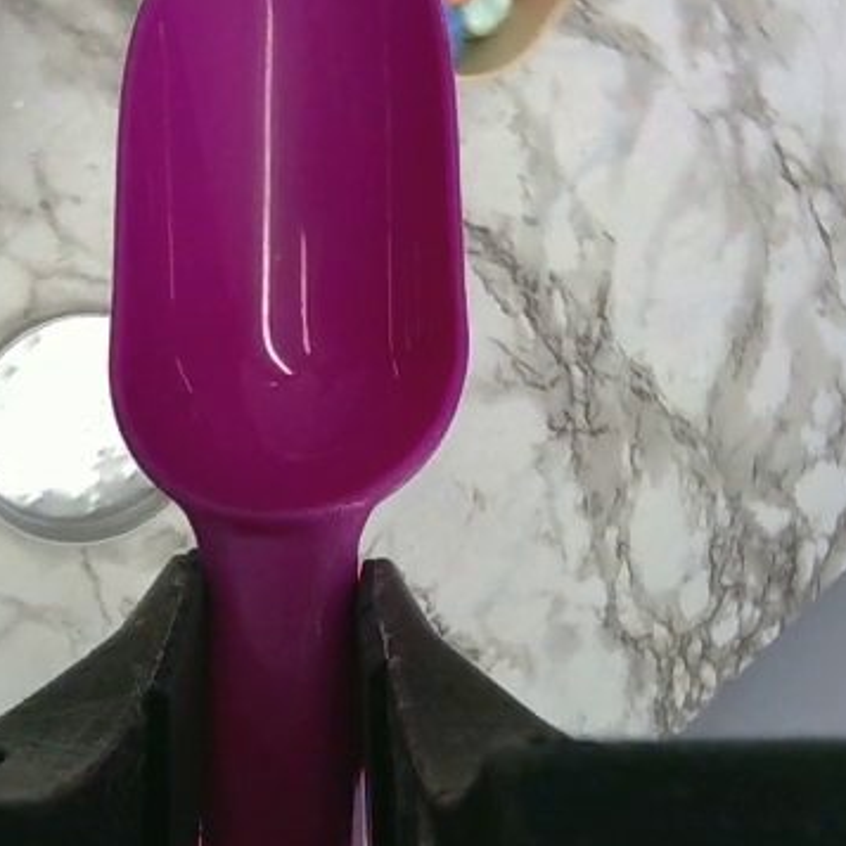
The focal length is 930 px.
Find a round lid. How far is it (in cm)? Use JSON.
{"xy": [55, 434], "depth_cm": 33.1}
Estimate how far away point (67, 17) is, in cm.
28.4
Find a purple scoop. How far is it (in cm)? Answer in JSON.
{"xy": [292, 238], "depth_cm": 16.0}
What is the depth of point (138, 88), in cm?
16.1
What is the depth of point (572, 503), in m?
0.455
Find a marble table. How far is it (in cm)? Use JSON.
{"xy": [707, 356], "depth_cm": 46.0}
